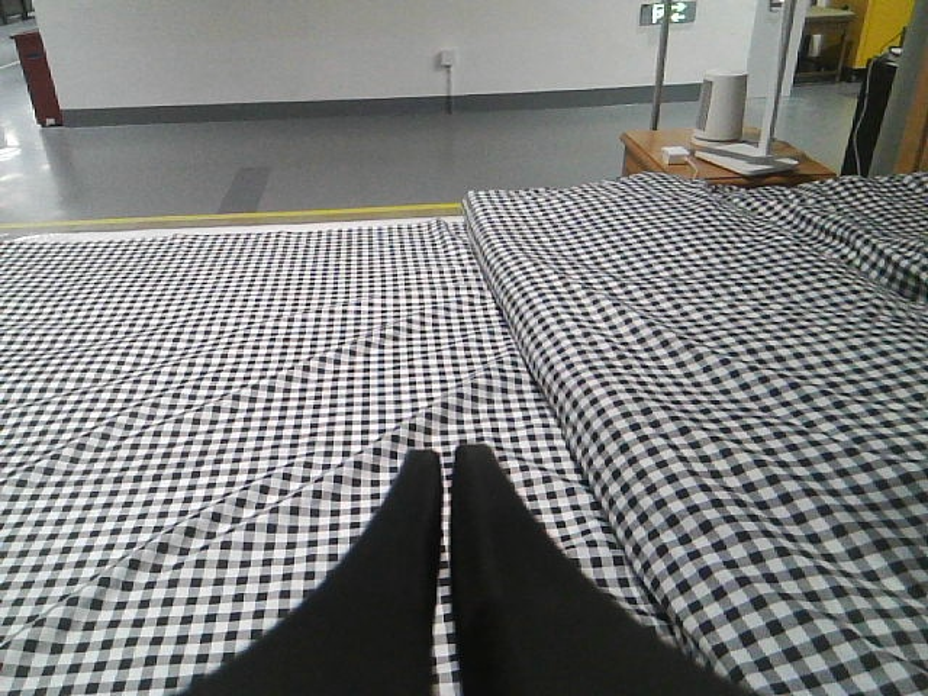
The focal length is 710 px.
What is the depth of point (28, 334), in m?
1.11
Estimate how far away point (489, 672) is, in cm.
6.2
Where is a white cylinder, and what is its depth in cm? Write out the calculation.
Location: (719, 122)
Edges: (717, 141), (724, 71)
Span in the image = √((724 - 717)² + (141 - 71)²) = 70 px
True span ≈ 17.9 cm
Depth = focal length · true span / span in the image = 710 · 17.9 / 70 = 181.6 cm
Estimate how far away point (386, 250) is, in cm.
138.1
